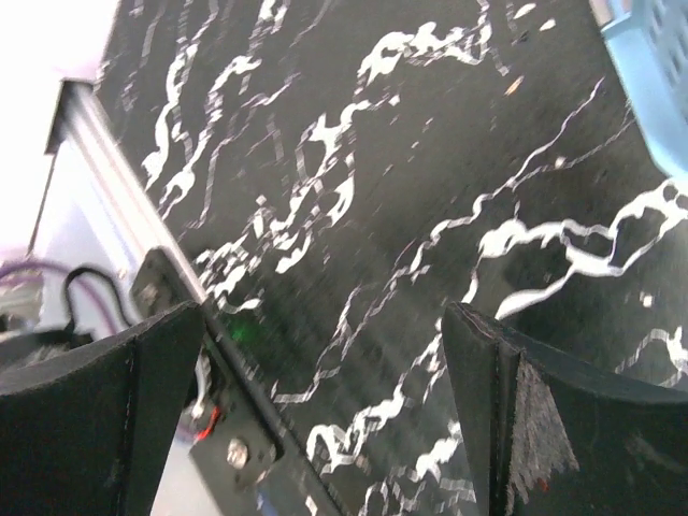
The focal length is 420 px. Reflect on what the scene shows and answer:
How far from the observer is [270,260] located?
0.893ft

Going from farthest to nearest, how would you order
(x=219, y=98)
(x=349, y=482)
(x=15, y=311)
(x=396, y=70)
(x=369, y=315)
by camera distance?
(x=15, y=311), (x=219, y=98), (x=349, y=482), (x=369, y=315), (x=396, y=70)

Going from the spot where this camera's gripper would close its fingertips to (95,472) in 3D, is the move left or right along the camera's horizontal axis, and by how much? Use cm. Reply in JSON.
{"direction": "left", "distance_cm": 4.0}

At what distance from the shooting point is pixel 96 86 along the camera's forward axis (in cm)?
38.7

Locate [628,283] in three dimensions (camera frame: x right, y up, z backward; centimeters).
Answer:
(10.6, -0.8, -15.7)

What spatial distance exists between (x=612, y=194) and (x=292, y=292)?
6.92 inches

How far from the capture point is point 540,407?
80mm

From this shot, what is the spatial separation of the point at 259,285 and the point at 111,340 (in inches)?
7.08

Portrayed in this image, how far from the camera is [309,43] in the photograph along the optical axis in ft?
0.77

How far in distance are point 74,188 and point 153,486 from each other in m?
0.43

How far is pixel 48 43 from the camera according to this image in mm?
374

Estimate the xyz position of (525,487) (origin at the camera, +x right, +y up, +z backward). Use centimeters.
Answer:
(3.7, -4.6, -8.6)

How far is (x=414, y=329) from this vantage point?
21.5 centimetres

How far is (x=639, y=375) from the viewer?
6.24 inches

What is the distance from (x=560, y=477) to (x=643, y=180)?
0.408 feet

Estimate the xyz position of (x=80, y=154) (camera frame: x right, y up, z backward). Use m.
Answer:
(-0.270, 0.110, -0.428)

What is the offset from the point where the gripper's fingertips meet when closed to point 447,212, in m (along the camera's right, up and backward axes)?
(0.056, 0.040, -0.047)

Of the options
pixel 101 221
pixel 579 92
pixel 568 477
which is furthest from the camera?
pixel 101 221

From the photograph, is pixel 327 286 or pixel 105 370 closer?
pixel 105 370

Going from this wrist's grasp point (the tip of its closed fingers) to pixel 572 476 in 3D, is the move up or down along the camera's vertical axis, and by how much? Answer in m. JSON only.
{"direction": "down", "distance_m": 0.019}

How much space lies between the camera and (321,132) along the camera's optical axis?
0.772 feet

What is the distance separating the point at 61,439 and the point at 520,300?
0.17 m

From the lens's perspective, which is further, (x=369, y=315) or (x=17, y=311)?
(x=17, y=311)

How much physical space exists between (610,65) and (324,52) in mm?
138

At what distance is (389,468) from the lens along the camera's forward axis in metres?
0.23

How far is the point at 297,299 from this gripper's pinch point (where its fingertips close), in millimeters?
115

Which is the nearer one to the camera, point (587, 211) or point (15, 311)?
point (587, 211)
